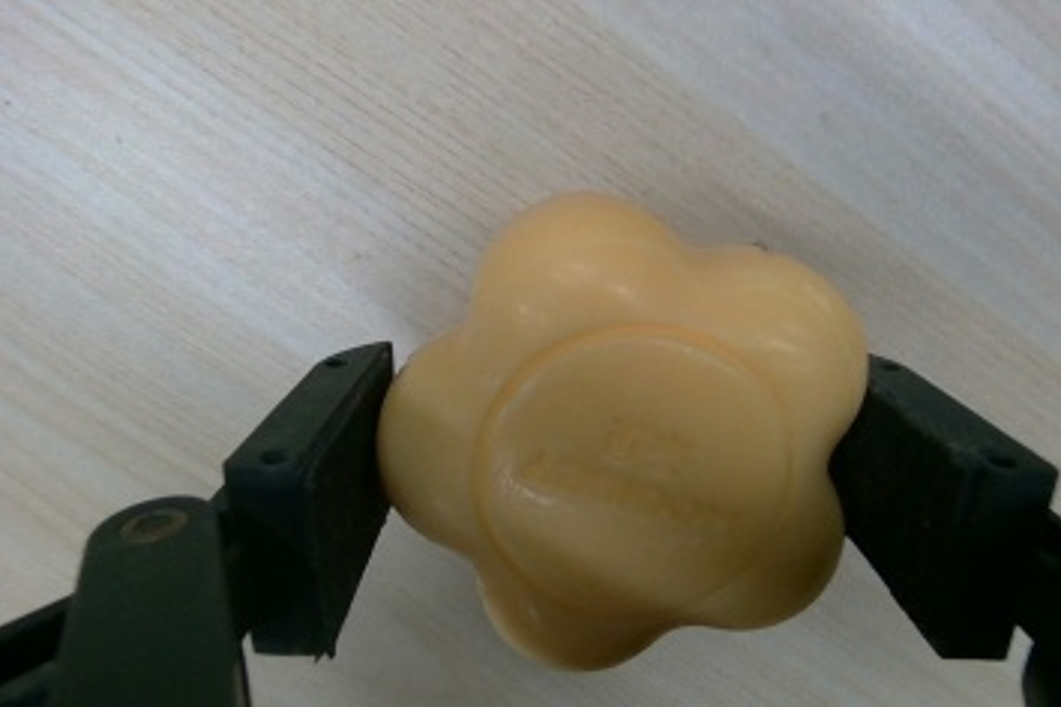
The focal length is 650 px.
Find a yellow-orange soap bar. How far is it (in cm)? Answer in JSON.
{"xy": [615, 420], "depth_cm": 7.3}
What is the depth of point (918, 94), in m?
0.115
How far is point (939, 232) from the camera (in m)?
0.121
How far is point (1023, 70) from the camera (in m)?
0.113
